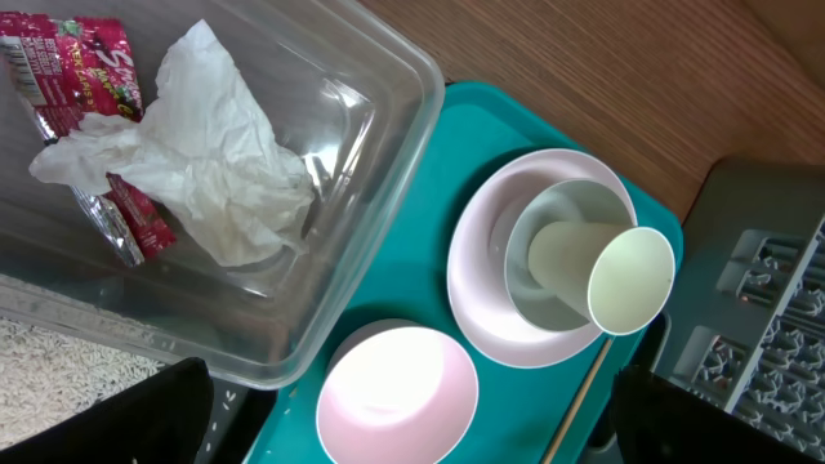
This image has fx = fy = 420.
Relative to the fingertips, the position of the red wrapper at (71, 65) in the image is higher.
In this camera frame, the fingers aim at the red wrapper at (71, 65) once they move up.
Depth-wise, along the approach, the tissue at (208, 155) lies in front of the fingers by 0.166 m.
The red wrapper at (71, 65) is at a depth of 0.216 m.
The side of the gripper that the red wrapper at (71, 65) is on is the left.
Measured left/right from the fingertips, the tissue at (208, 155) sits 0.119 m left.
